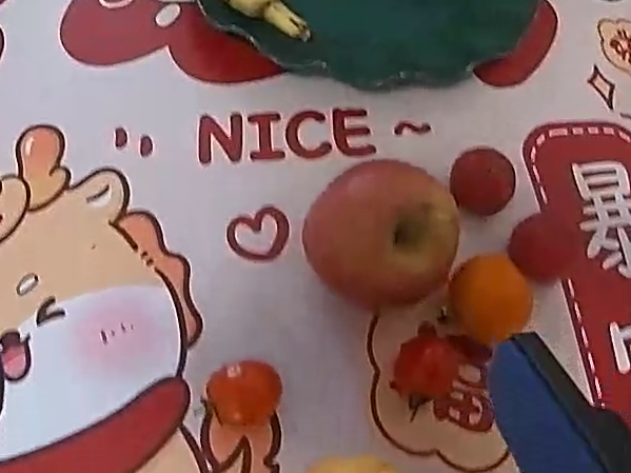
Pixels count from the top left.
breadth of the red apple @ (379, 237) = 6.2 cm.
the green plate @ (386, 27)/the red apple @ (379, 237) closer to camera = The red apple.
distance the red apple @ (379, 237) to the small orange fruit @ (491, 298) = 5.7 cm.
